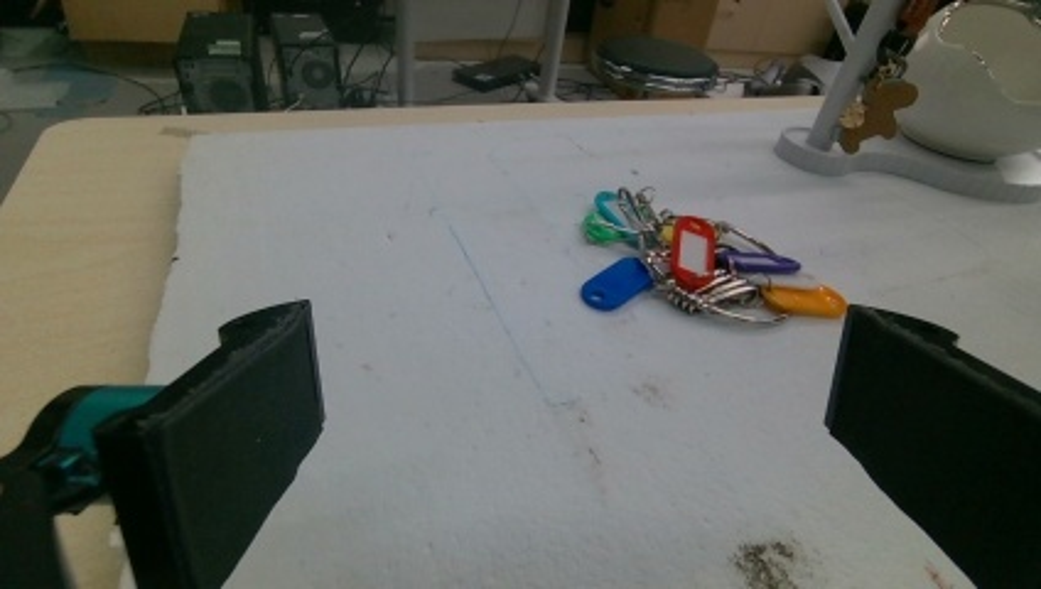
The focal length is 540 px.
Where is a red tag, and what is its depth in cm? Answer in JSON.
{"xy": [691, 229], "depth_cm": 27.7}
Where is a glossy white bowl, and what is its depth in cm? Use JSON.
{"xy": [973, 60], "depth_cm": 38.2}
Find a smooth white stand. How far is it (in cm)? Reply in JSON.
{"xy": [1000, 180], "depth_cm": 40.8}
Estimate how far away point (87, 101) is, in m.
1.73
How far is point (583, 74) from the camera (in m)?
2.52
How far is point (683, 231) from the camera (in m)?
0.28
